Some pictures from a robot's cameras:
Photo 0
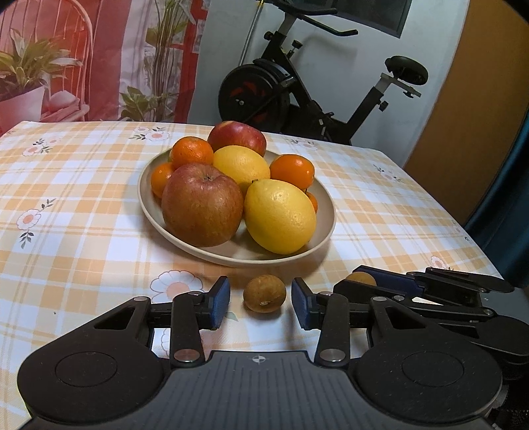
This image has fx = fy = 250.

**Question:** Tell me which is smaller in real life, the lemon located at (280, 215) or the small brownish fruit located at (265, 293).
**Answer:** The small brownish fruit.

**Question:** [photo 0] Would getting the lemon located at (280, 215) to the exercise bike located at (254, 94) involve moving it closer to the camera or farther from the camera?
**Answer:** Farther.

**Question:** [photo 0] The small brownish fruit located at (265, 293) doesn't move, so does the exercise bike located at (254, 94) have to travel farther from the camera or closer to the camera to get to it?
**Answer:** Closer.

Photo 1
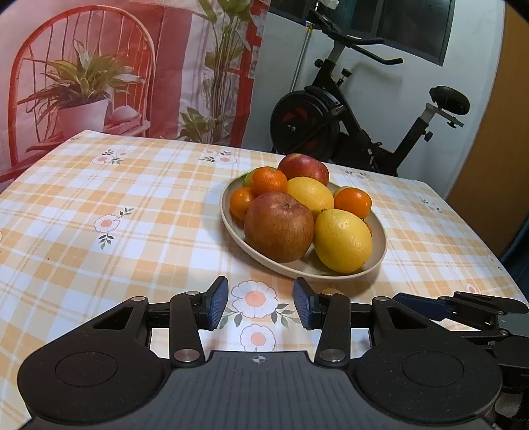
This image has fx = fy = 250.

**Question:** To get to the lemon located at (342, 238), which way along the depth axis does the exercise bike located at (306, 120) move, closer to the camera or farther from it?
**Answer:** Closer.

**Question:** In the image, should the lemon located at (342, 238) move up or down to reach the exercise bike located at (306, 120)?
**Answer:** Up.

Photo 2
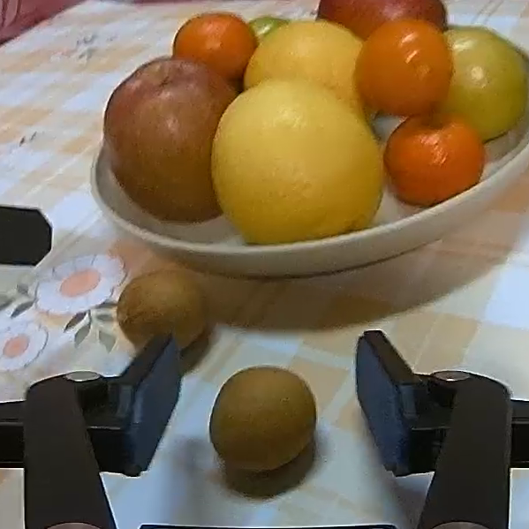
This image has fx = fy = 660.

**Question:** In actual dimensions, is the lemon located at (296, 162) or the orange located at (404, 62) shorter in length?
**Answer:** The orange.

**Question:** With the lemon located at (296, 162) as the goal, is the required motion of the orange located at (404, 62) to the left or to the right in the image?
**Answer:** Left.

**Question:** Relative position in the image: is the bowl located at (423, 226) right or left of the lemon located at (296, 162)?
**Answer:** Right.

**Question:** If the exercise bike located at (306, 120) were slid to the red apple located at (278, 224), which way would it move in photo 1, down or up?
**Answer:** Down.

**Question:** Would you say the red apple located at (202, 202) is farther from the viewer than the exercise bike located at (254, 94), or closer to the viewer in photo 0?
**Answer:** Closer.

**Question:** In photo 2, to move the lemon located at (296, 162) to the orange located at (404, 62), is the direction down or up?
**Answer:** Up.

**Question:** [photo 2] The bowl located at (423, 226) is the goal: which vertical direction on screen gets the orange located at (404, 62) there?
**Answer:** Down.

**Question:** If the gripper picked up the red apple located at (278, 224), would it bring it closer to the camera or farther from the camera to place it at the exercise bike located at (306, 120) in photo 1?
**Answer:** Farther.

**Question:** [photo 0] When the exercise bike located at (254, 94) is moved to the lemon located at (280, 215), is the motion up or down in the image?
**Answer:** Down.

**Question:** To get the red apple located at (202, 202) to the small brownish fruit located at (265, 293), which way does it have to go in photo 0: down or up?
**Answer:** Down.

